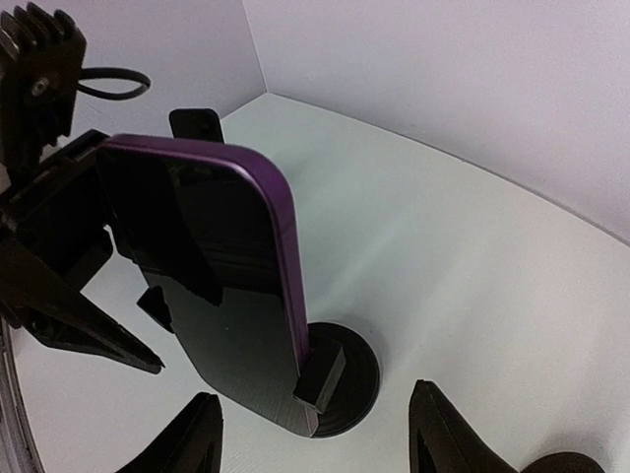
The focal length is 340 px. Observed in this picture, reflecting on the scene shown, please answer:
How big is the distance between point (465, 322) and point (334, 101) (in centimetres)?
48.2

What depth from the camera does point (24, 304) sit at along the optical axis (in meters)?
0.095

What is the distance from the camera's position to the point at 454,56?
386mm

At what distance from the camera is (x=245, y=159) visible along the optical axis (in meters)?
0.071

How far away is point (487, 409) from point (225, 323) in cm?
26.6

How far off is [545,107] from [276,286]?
0.432 metres

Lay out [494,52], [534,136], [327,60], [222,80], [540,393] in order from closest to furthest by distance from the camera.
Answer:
[540,393], [494,52], [534,136], [327,60], [222,80]

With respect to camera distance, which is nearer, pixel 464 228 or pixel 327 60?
pixel 464 228

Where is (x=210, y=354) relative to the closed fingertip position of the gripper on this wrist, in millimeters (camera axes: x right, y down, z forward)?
(-43, 0, 47)

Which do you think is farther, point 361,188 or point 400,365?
point 361,188

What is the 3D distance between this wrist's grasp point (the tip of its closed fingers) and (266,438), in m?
0.224

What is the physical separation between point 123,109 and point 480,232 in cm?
62.3

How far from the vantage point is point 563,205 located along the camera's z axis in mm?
393

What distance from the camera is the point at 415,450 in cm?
8.3

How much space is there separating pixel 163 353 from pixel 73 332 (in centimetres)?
24.5

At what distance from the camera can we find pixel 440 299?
0.333 metres

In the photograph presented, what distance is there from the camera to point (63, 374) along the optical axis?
1.116 ft

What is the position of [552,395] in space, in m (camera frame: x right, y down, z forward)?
(0.230, 0.149, 0.237)

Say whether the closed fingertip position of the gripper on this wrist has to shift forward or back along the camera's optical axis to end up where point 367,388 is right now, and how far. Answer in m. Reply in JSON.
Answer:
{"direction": "forward", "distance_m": 0.181}

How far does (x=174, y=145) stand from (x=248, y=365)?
8.7 centimetres

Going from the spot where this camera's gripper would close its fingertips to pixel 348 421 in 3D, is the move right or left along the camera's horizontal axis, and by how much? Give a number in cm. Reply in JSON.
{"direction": "right", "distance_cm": 3.6}

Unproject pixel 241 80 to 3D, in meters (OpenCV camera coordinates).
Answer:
(-0.150, -0.353, 0.699)

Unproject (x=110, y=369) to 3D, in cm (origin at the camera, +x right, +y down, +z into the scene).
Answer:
(-23.8, 15.9, 34.0)

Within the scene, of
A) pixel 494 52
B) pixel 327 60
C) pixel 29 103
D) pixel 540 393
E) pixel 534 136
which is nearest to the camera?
pixel 29 103

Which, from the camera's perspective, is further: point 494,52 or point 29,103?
point 494,52

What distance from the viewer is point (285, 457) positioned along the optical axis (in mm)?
257

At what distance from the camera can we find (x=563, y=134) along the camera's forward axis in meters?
0.335
